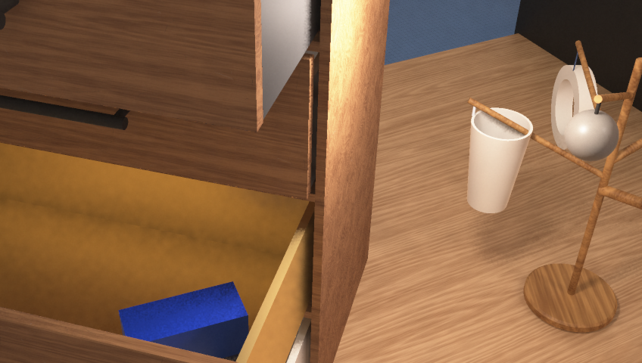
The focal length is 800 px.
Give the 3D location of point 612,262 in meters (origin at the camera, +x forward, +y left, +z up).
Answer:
(1.107, -0.404, -0.113)

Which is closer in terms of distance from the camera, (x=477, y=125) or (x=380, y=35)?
(x=380, y=35)

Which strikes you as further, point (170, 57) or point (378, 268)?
point (378, 268)

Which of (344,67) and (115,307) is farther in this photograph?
(115,307)

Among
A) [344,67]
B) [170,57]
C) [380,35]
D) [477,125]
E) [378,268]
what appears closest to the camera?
[170,57]

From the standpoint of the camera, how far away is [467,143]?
1336mm

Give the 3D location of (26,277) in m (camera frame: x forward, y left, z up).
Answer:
(0.822, 0.303, -0.099)

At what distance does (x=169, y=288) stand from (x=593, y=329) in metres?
0.533

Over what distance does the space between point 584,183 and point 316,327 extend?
62.9 cm

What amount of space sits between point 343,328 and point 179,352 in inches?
17.11

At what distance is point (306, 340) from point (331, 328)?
0.060m

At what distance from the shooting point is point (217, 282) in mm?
825

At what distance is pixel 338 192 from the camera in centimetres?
77.5

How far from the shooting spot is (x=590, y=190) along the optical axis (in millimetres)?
1239

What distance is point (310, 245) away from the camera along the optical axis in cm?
76.1

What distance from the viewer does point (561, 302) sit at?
1023 mm

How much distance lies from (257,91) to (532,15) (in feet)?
4.105

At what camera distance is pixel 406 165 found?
1279 mm

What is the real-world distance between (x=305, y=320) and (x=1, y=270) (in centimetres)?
32.1

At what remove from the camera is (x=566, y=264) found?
1.081 metres

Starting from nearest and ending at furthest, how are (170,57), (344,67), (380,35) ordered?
(170,57) → (344,67) → (380,35)

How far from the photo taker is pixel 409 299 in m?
1.038

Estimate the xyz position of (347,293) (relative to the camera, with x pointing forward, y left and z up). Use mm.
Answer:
(961, -31, -135)
